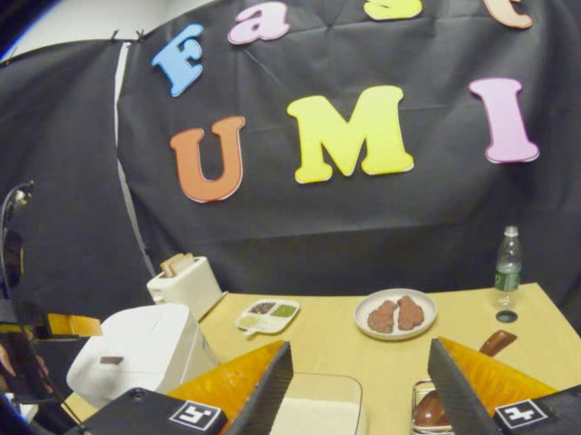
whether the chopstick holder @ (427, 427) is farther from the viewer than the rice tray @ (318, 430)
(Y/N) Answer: N
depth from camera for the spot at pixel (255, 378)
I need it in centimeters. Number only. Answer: 10.3
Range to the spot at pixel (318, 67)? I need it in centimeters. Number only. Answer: 80.9
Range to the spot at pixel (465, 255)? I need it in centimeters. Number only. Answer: 70.9
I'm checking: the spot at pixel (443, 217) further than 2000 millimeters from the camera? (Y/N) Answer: N
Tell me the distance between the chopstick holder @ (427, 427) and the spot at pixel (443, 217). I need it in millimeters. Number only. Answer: 649
